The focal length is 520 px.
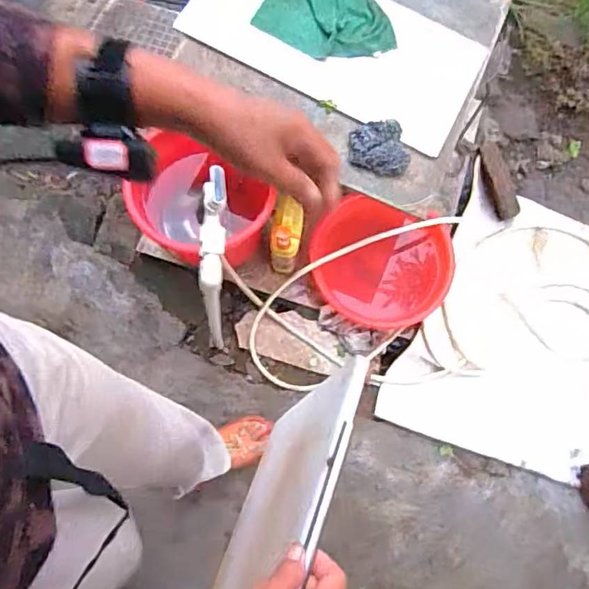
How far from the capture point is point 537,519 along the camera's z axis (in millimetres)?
1236

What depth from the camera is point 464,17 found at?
1.112 metres

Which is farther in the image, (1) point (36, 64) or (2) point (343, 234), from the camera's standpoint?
(2) point (343, 234)

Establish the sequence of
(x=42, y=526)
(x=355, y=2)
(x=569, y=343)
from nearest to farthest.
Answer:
(x=42, y=526) < (x=355, y=2) < (x=569, y=343)

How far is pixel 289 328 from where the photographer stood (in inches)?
53.09

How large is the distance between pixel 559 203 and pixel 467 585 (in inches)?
45.60

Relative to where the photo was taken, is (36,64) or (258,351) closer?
(36,64)

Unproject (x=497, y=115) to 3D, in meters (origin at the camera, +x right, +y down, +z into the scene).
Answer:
(0.673, -0.591, 1.650)

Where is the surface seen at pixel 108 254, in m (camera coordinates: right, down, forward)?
(-0.494, -0.107, 1.422)

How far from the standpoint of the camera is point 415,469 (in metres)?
1.274

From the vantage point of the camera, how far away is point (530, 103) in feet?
5.403

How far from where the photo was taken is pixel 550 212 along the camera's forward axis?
5.259 feet

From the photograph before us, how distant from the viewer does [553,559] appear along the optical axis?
1216 mm

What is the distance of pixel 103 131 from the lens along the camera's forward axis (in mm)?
393

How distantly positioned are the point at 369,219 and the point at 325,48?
446 millimetres

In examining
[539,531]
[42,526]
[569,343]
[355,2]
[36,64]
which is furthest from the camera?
[569,343]

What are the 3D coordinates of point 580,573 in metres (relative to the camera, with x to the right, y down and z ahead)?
(0.687, 0.667, 1.200)

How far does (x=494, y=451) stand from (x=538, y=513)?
0.570 ft

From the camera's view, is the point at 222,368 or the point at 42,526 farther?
the point at 222,368

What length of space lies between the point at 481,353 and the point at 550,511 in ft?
1.382

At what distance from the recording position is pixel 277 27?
1.055 m

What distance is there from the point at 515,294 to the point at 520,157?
0.478m

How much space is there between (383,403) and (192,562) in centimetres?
58.0
